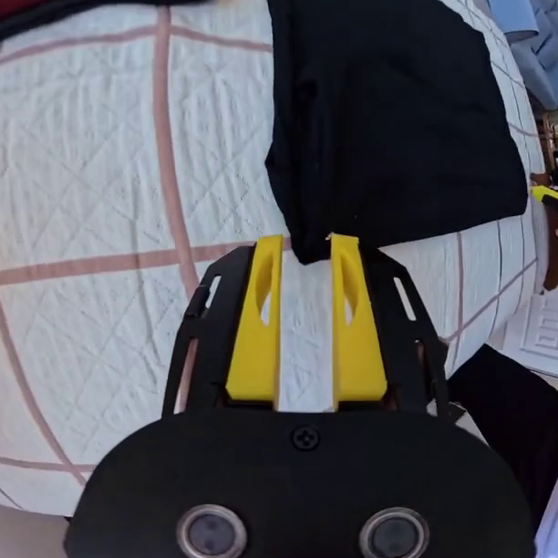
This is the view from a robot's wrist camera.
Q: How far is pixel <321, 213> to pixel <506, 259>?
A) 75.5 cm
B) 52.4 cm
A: B) 52.4 cm
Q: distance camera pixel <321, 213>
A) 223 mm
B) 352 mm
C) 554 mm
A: A) 223 mm
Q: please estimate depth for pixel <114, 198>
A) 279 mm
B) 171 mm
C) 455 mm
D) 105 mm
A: B) 171 mm
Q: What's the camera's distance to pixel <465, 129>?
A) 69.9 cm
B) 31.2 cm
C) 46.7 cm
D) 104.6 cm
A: B) 31.2 cm
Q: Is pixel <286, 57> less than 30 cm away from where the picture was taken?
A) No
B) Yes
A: B) Yes
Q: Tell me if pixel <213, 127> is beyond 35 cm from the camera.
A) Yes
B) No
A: B) No
